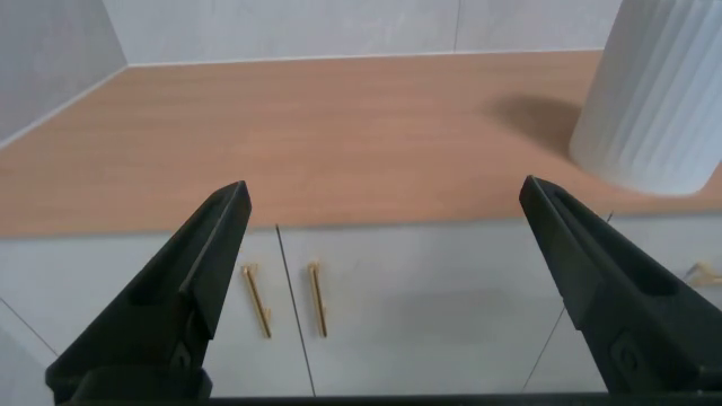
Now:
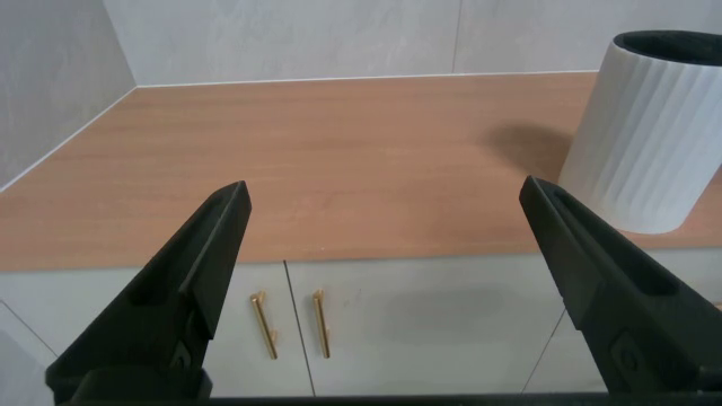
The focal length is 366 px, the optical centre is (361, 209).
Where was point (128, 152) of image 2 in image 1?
[115, 125]
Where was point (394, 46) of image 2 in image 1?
[394, 23]
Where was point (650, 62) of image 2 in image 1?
[673, 1]
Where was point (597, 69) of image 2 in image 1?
[603, 44]
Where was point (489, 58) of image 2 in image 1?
[491, 35]
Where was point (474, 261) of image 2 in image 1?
[480, 226]
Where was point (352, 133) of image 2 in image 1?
[350, 106]
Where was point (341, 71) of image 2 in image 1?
[339, 49]
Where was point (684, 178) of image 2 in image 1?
[709, 131]
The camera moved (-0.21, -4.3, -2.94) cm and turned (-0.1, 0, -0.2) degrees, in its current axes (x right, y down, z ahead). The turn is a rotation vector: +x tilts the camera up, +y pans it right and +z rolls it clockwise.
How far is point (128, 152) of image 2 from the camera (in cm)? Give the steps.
Match in image 1: (115, 125)
Lens distortion: small
Corrected for the turn = (115, 125) rotated by (0.1, 0, 0.2) degrees = (115, 123)
Parallax in y = 123 − 152 = -29 px
Pixels from centre = 123 − 209 = -86 px
Depth = (focal length × move down − pixels from centre × move ahead) / parallax = (366 × (-4.3) − (-86) × (-2.94)) / (-29) = (-1573.8 − 252.84) / (-29) = -1826.64 / (-29) = 63.0 cm
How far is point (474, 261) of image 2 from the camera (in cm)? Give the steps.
Match in image 1: (480, 226)
Lens distortion: small
Corrected for the turn = (480, 226) rotated by (0.1, 0, 0.2) degrees = (480, 226)
Parallax in y = 226 − 261 = -35 px
Pixels from centre = 226 − 209 = 17 px
Depth = (focal length × move down − pixels from centre × move ahead) / parallax = (366 × (-4.3) − 17 × (-2.94)) / (-35) = (-1573.8 − (-49.98)) / (-35) = -1523.82 / (-35) = 43.5 cm
